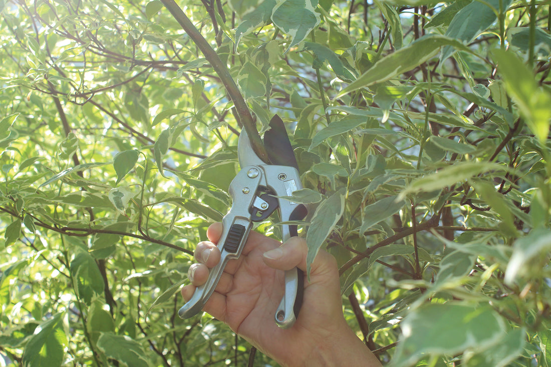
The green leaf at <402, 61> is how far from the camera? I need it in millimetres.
Around 363 mm.
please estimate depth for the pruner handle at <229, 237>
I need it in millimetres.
Around 514 mm.
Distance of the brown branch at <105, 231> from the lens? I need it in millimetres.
Around 565 mm.
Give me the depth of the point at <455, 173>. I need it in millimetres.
Around 318 mm.
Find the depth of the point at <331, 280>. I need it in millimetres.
Around 513 mm.
